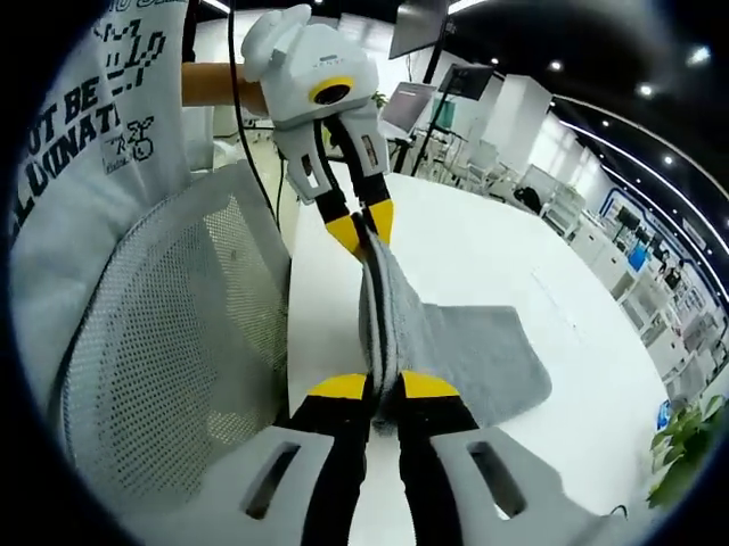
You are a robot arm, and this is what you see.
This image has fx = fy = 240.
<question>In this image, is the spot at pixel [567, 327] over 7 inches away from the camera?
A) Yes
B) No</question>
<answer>A)</answer>
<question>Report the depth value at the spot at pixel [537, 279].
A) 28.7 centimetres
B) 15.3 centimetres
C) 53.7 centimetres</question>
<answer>C)</answer>
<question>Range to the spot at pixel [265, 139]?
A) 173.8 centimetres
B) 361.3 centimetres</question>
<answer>B)</answer>
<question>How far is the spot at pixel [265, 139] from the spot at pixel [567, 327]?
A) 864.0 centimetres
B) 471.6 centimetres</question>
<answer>B)</answer>
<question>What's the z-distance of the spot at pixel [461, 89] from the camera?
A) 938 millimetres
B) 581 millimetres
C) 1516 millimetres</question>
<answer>C)</answer>
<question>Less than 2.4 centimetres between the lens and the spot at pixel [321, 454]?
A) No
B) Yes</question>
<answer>A)</answer>
